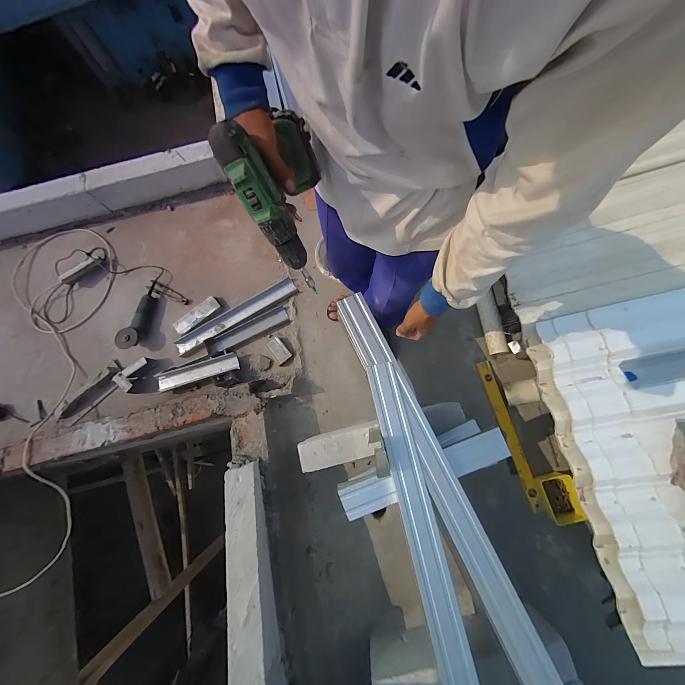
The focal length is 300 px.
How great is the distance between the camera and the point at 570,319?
0.902 m

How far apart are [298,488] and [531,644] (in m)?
0.765

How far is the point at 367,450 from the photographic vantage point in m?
1.018

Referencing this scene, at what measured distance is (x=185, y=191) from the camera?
147.6 cm

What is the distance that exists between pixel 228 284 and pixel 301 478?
91.5 centimetres

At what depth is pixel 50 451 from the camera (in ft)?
3.470

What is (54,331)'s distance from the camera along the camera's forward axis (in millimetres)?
1324

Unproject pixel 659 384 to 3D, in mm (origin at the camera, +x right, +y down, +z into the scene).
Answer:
(839, 112, 784)

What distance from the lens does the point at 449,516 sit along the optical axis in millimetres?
689

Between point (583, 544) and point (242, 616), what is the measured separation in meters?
1.195

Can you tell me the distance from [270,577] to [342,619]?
15.62 inches

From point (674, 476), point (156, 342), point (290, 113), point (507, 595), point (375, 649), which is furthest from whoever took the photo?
point (156, 342)

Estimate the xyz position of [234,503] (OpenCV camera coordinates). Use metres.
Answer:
(-0.336, 0.498, 0.917)

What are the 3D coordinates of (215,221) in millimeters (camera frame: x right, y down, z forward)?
(-633, -604, 1473)

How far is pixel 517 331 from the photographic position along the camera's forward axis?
1.182 metres

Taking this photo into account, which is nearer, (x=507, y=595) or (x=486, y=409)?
(x=507, y=595)

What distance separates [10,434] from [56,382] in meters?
0.233

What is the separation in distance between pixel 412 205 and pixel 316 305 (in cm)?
88.2

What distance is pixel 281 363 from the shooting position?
127.1 cm

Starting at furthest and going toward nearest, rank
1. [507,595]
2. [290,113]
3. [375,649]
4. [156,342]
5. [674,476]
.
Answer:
[156,342] → [375,649] → [674,476] → [507,595] → [290,113]

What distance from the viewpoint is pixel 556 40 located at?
0.154m

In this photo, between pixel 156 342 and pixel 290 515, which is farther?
pixel 156 342

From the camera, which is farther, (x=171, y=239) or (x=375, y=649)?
(x=171, y=239)
